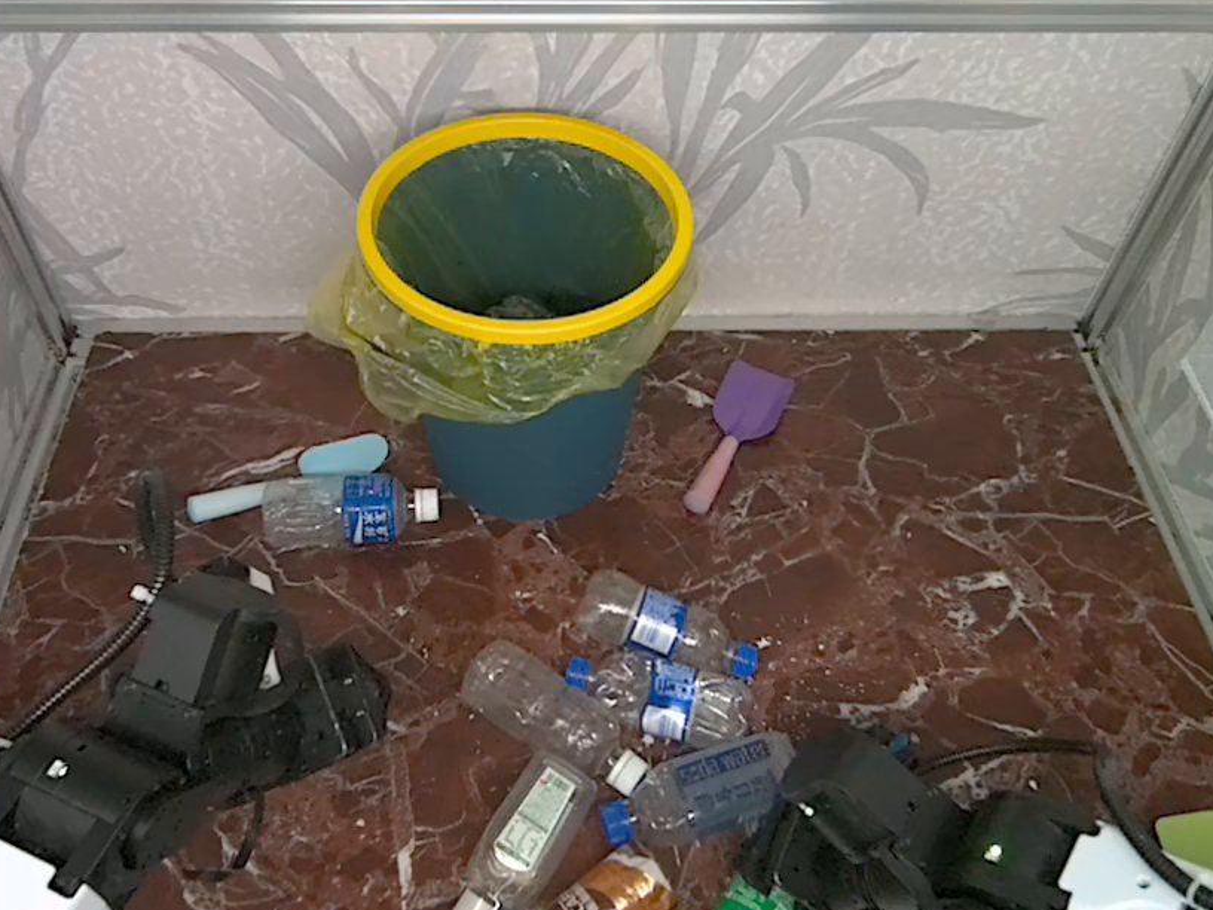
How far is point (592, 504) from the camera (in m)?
1.087
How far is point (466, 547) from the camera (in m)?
1.060
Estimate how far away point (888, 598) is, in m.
1.019
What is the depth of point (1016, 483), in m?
1.107
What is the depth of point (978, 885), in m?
0.587
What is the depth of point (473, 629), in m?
0.999
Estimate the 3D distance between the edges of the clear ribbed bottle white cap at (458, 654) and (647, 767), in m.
0.179
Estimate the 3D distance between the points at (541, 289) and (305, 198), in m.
0.275
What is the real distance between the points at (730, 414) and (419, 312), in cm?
44.5
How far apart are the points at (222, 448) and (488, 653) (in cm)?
40.0
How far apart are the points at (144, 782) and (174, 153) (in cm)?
76.9
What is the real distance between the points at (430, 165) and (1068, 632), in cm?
71.8
